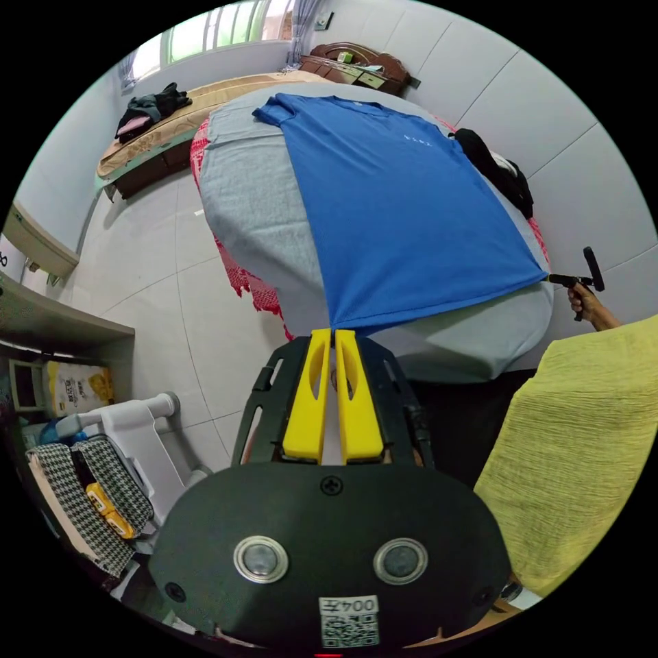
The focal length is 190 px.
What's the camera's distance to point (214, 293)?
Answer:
About 947 millimetres
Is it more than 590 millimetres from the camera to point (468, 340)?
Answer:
Nope
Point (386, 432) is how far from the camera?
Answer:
About 66 millimetres
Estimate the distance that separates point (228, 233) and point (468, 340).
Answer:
About 373 millimetres
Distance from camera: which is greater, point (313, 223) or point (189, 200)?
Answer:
Point (189, 200)
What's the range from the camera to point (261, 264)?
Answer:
About 234 millimetres
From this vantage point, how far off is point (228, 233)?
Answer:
About 215 millimetres
